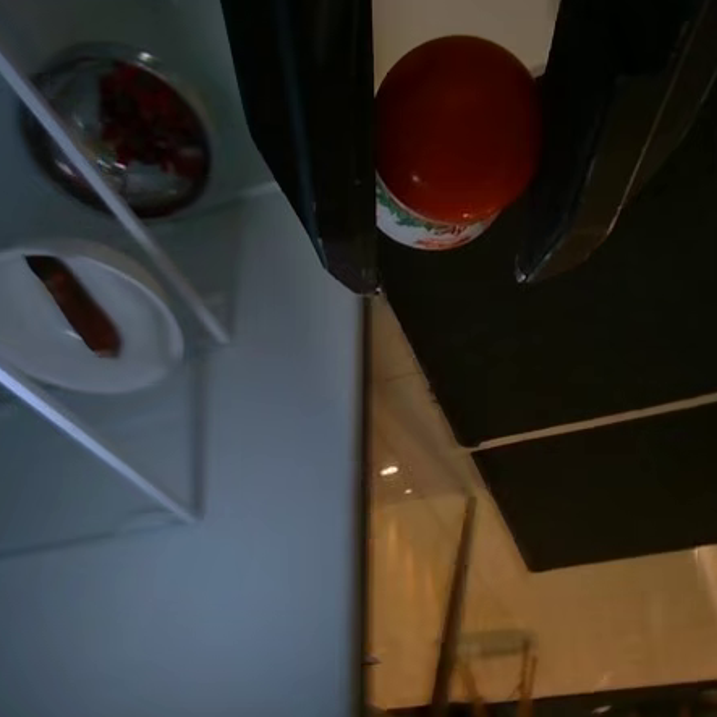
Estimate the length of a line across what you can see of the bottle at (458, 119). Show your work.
Real size ≈ 3.0 cm
Endpoints: (458, 36), (458, 246)
Apparent size = 246 − 36 = 210 px
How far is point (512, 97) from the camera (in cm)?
8.1
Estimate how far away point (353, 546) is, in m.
0.449
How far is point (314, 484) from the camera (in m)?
0.484
